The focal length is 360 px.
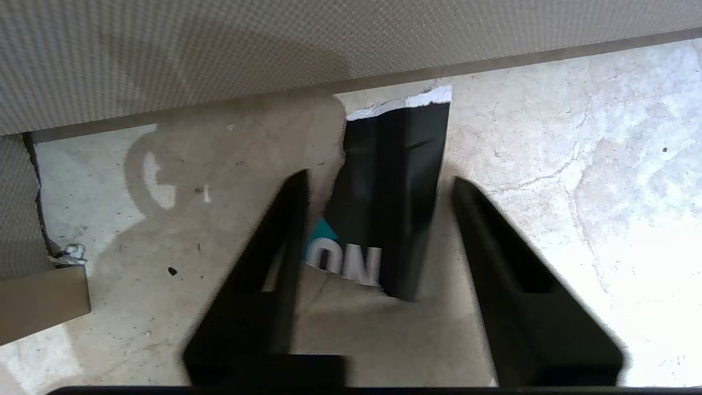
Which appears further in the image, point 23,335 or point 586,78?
point 586,78

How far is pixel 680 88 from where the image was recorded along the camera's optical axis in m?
0.129

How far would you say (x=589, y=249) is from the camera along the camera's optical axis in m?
0.122

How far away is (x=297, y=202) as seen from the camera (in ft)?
0.356

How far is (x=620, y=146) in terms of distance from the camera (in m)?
0.126

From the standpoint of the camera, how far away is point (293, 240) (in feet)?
0.333

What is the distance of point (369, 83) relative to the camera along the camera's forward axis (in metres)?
0.120

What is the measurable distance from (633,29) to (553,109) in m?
0.030

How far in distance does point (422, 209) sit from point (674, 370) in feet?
0.346

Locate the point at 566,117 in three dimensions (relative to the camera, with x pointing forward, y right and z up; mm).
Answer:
(124, 76, 29)

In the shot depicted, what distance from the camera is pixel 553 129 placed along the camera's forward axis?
12.3cm

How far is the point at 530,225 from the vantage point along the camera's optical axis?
0.396 feet

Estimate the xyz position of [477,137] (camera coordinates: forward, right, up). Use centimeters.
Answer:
(12.0, 4.3, 2.2)

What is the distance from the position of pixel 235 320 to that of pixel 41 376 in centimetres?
7.8

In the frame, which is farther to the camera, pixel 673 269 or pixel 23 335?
pixel 673 269

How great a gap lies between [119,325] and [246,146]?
2.65 inches
